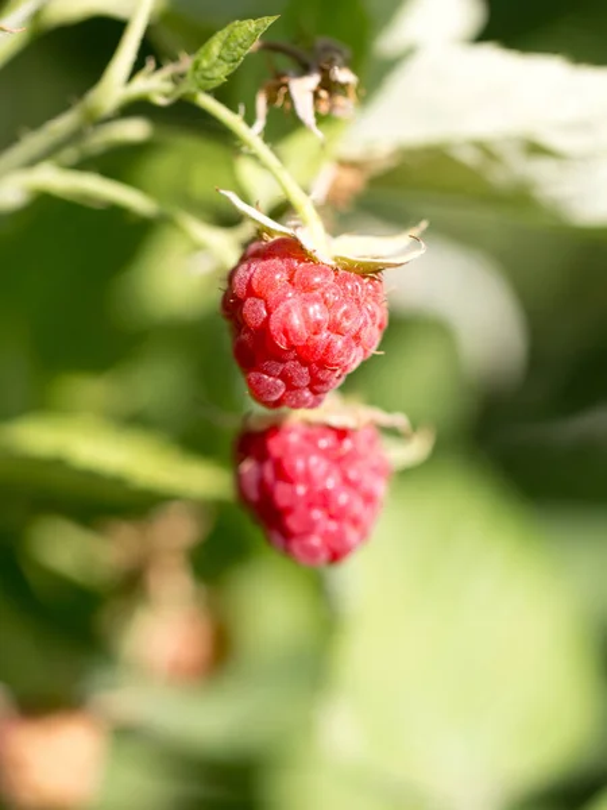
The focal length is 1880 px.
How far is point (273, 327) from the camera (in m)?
0.201
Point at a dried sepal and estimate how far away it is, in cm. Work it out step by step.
Location: (344, 243)
Edge pixels: (217, 189), (417, 257)
Size in the image = sqrt((417 - 217)**2 + (257 - 189)**2) = 211 px
Real size ~ 2.3 cm
Distance = focal length * real size / size in the image = 1880 * 2.3 / 211 = 20.5 cm
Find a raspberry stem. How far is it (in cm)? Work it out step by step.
Location: (270, 165)
Edge pixels: (207, 93), (327, 247)
Size in the image = sqrt((327 - 207)**2 + (247 - 93)**2) = 195 px
Real size ~ 2.1 cm
Distance = focal length * real size / size in the image = 1880 * 2.1 / 195 = 20.2 cm
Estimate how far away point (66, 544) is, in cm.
30.3
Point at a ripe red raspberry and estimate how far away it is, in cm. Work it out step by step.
Location: (300, 323)
Edge pixels: (254, 242), (336, 386)
Size in the image = sqrt((336 - 254)**2 + (386 - 242)**2) = 166 px
Real size ~ 1.8 cm
Distance = focal length * real size / size in the image = 1880 * 1.8 / 166 = 20.4 cm
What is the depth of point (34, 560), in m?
0.301
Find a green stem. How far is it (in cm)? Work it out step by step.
Location: (122, 199)
Edge pixels: (16, 172), (238, 245)
Size in the image = sqrt((238 - 16)**2 + (245 - 172)**2) = 234 px
Real size ~ 2.7 cm
Distance = focal length * real size / size in the image = 1880 * 2.7 / 234 = 21.7 cm
